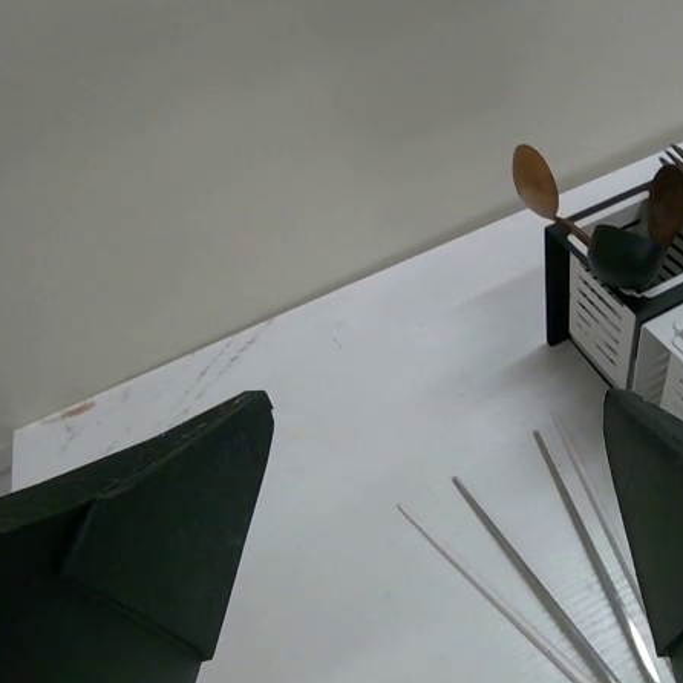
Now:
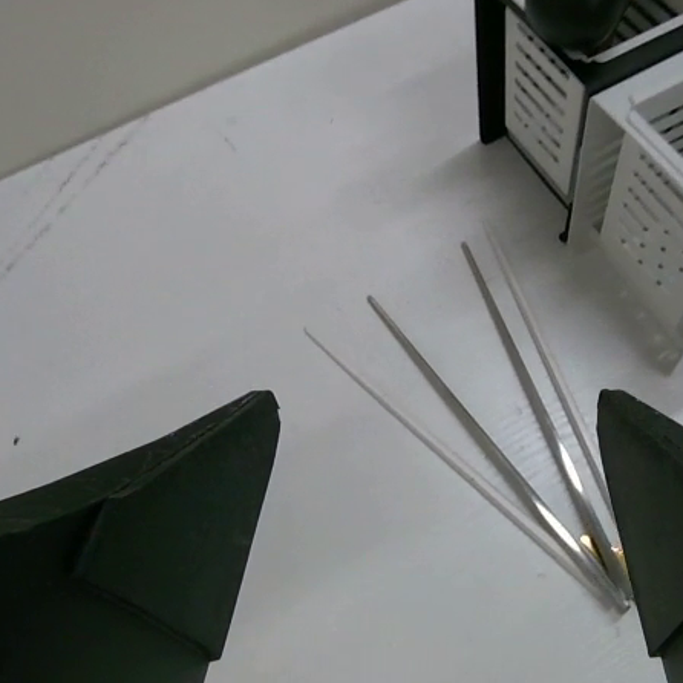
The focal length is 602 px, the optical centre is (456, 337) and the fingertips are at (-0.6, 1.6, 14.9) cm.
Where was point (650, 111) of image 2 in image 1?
out of view
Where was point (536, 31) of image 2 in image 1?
[597, 275]
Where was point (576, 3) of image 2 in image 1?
[627, 261]
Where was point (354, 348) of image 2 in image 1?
[440, 523]
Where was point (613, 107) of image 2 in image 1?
[660, 333]
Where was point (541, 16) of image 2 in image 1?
[601, 266]
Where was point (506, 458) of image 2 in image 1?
[578, 631]
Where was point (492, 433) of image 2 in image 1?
[565, 606]
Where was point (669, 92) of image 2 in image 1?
out of view
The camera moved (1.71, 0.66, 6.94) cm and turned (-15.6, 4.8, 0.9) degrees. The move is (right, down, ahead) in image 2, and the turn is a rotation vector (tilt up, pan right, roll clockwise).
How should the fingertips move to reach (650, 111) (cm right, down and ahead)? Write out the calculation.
In image 1: out of view, so can't triangulate
Depth ≈ 28.3 cm
Right of the camera ≈ 9.2 cm
Down from the camera ≈ -10.8 cm
From the fingertips = (right, down, depth) - fingertips = (9.2, -10.8, 28.3) - (-0.6, 1.6, 14.9) = (9.8, -12.4, 13.4) cm
Between the fingers? no
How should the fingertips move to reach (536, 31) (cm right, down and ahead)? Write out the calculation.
In image 1: (597, 275)
Lens distortion: small
Without the rotation = (597, 275) rotated by (15.6, -4.8, -0.9) degrees = (550, 101)
Parallax in y = 101 - 31 = 70 px
Pixels from centre = 101 - 337 = -236 px
Depth = (focal length * move down - pixels from centre * move ahead) / parallax = (602 * 0.66 - (-236) * 6.94) / 70 = (397.32 - (-1637.84)) / 70 = 2035.16 / 70 = 29.1 cm
Right of the camera ≈ 3.9 cm
Down from the camera ≈ -15.0 cm
From the fingertips = (right, down, depth) - fingertips = (3.9, -15.0, 29.1) - (-0.6, 1.6, 14.9) = (4.5, -16.6, 14.2) cm
Between the fingers? no
